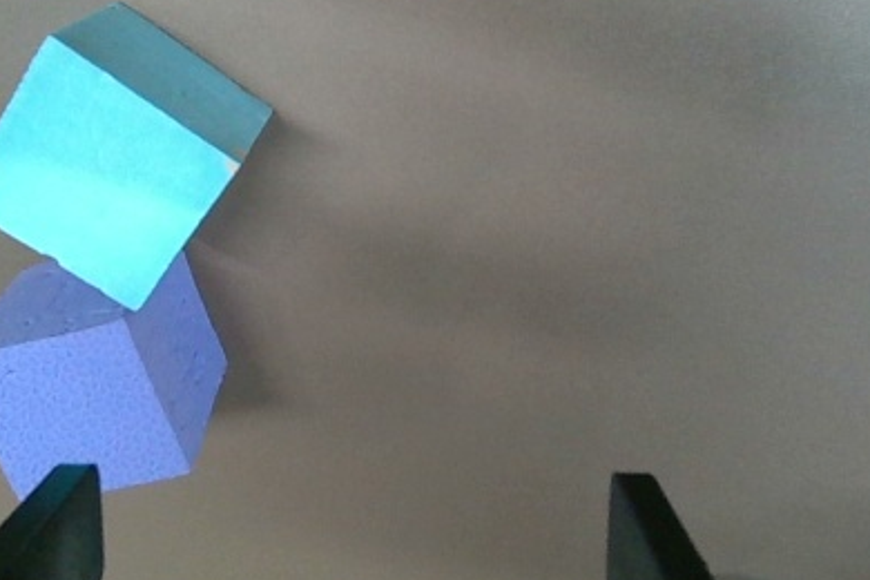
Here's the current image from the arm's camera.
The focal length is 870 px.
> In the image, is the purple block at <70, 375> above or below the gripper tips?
above
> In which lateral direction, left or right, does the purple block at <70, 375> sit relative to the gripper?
left
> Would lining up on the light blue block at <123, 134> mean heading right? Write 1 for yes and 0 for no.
0
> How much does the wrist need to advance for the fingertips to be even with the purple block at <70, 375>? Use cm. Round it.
10
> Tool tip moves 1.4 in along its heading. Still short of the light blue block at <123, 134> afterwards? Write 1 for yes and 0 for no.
1
